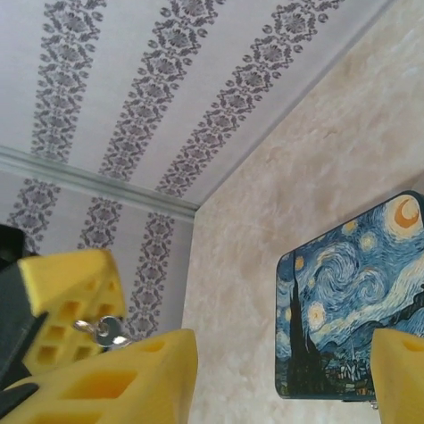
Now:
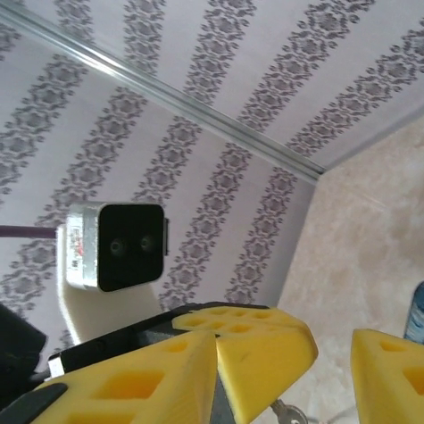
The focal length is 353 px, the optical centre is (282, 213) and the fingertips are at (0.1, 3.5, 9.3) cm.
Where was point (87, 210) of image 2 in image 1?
out of view
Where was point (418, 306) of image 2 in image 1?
[281, 278]
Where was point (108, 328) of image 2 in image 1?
out of view
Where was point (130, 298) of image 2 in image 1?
out of view
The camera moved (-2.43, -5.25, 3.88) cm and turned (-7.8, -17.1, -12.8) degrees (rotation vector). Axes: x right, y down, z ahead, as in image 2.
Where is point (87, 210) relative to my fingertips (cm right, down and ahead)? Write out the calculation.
Same point in image 1: out of view, so can't triangulate
Depth ≈ 15.8 cm
Right of the camera = (x - centre x) × depth / focal length = (87 - 282) × 15.8 / 353 = -8.7 cm
Down from the camera = (y - centre y) × depth / focal length = (210 - 213) × 15.8 / 353 = -0.1 cm
From the fingertips = (right, down, depth) - fingertips = (-8.7, -0.1, 15.8) - (0.1, 3.5, 9.3) = (-8.8, -3.6, 6.5) cm
If I closed now, would that point be between the fingertips? no
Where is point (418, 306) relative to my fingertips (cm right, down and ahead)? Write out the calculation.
Same point in image 1: (281, 278)
Lens distortion: small
Corrected for the turn = (281, 278) rotated by (7.8, 17.1, 12.8) degrees = (378, 241)
Parallax in y = 241 - 306 = -65 px
Pixels from centre = 241 - 213 = 28 px
Depth = (focal length × move down - pixels from centre × move ahead) / parallax = (353 × (-5.25) - 28 × 3.88) / (-65) = (-1853.25 - 108.64) / (-65) = -1961.89 / (-65) = 30.2 cm
Right of the camera = (x - centre x) × depth / focal length = (418 - 282) × 30.2 / 353 = 11.6 cm
Down from the camera = (y - centre y) × depth / focal length = (306 - 213) × 30.2 / 353 = 8.0 cm
From the fingertips = (right, down, depth) - fingertips = (11.6, 8.0, 30.2) - (0.1, 3.5, 9.3) = (11.5, 4.5, 20.9) cm
If I closed now, would that point be between the fingertips? no
